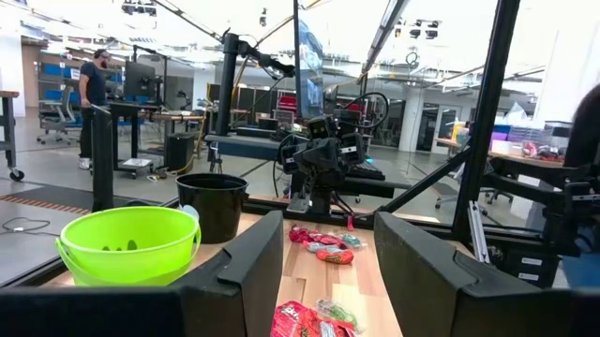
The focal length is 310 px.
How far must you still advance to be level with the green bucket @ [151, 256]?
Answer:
I'd say 170 mm.
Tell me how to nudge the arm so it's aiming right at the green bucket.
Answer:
Approximately 169 mm to the left and 137 mm down.
